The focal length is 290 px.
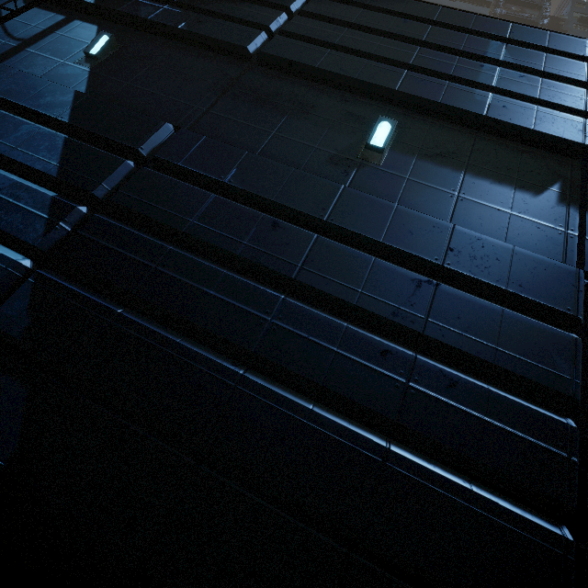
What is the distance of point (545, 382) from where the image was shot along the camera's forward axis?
115 inches

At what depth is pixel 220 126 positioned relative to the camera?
4.86 meters

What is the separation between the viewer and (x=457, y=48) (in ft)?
18.8

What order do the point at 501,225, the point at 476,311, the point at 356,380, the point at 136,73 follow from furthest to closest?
1. the point at 136,73
2. the point at 501,225
3. the point at 476,311
4. the point at 356,380

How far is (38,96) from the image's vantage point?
4.74 m

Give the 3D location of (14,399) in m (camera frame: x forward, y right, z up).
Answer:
(2.94, -2.80, -1.05)

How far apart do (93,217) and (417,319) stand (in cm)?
409

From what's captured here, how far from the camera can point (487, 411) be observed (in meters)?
2.79

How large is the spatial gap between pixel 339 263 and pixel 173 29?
6198 millimetres

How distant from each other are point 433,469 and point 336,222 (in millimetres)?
2791

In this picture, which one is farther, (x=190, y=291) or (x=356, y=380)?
(x=190, y=291)

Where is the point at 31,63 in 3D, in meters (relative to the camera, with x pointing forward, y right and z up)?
(5.52, -4.93, 4.32)

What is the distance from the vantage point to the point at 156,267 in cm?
339

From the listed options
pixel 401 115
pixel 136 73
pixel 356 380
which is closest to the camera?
pixel 356 380

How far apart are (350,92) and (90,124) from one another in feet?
14.3

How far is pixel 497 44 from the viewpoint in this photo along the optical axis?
582 centimetres

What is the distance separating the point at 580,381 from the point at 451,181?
300 cm

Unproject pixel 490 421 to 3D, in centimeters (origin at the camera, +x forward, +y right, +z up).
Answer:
(275, 183, -119)

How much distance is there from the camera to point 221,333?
10.1ft

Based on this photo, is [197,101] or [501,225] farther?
[197,101]

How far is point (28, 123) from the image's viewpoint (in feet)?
14.6

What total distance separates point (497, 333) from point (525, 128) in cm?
378

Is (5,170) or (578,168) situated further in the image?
(578,168)
